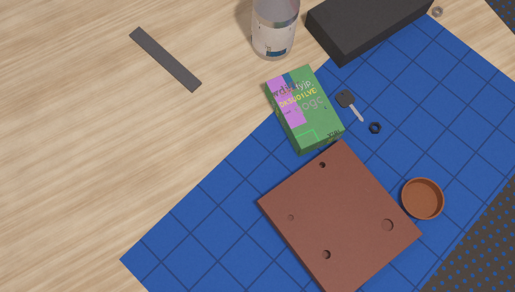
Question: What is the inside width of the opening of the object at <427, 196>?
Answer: About 6 cm

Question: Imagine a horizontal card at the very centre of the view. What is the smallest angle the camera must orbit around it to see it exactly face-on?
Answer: About 19 deg

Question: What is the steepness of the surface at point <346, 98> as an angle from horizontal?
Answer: About 0 deg

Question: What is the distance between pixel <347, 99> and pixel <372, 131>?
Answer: About 6 cm

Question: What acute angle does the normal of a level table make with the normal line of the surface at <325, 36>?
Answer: About 89 deg

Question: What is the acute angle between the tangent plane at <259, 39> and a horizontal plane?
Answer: About 90 deg

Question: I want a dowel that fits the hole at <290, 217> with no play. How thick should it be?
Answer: About 1 cm

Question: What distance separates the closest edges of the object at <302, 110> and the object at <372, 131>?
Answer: About 5 cm

